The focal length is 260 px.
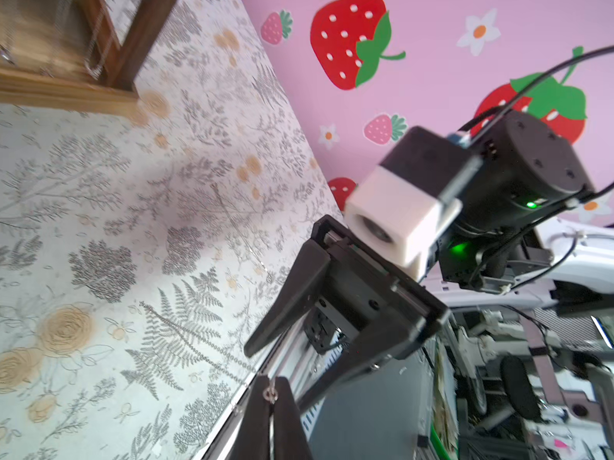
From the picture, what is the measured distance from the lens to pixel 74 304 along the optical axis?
220mm

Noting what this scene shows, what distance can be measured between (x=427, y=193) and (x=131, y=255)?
0.967 ft

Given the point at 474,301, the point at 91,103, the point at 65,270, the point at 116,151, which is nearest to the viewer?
the point at 65,270

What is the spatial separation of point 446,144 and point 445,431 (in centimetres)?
103.5

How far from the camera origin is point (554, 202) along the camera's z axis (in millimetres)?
170

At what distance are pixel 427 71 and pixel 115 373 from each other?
69.7cm

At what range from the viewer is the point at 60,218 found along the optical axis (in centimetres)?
22.8

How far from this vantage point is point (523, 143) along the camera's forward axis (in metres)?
0.175

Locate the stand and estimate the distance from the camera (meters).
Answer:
(17, 77), 0.200 meters

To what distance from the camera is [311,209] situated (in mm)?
587

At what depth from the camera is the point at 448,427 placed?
881 mm

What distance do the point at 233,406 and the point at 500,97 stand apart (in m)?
0.679

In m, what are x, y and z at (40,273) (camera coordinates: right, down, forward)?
(-0.239, 0.036, 0.205)

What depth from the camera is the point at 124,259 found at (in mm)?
263

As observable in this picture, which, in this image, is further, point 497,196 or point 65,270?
point 65,270

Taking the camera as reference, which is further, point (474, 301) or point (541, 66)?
point (541, 66)

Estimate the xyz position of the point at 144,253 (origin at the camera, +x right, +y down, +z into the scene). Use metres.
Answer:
(-0.190, 0.026, 0.281)

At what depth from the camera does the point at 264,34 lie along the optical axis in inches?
26.08

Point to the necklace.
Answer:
(197, 338)
